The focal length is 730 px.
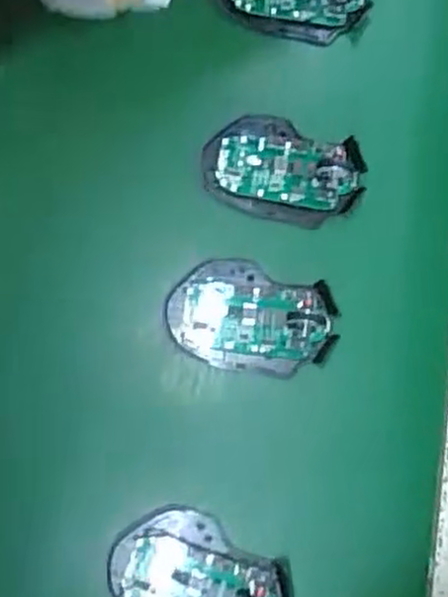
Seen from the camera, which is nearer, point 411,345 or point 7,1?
point 7,1

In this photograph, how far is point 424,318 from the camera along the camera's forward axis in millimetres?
785

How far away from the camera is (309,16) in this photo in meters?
0.548

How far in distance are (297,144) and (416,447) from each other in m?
0.410

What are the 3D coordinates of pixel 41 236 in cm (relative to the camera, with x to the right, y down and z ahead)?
(-15.2, -5.2, 62.1)

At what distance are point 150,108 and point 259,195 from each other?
0.139 m

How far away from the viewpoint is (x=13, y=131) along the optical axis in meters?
0.588

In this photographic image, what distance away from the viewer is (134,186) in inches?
24.34

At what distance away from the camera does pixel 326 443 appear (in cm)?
81.1

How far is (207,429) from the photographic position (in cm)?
83.9

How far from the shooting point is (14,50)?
557mm

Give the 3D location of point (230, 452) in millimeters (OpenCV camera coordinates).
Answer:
(9, 171, 825)

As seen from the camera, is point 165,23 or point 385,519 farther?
point 385,519

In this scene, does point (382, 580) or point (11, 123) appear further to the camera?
point (382, 580)

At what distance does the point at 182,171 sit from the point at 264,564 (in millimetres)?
316

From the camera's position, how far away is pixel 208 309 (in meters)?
0.506

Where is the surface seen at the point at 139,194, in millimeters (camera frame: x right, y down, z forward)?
(-71, -88, 621)

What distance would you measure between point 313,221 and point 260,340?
96mm

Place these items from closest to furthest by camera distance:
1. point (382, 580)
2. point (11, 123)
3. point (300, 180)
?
1. point (300, 180)
2. point (11, 123)
3. point (382, 580)

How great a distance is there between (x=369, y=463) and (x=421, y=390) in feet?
0.317

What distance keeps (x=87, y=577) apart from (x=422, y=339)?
42.0cm

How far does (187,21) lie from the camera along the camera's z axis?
556mm

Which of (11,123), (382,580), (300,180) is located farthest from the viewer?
(382,580)
